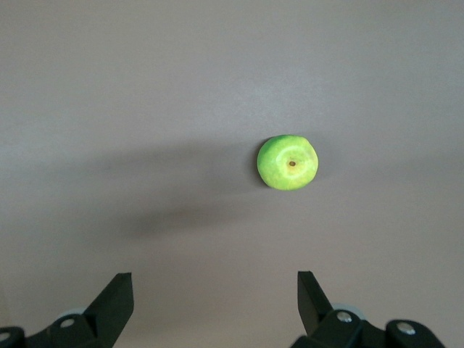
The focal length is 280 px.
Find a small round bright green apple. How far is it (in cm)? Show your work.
Pixel: (287, 161)
Edges: (257, 162), (317, 162)
Size in the image = 317 - 257 = 60 px
Real size ≈ 8.0 cm
Distance from the camera = focal length · real size / size in the image = 280 · 8.0 / 60 = 37.3 cm
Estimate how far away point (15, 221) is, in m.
0.43
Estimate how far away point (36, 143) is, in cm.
41.2
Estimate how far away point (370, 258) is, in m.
0.46
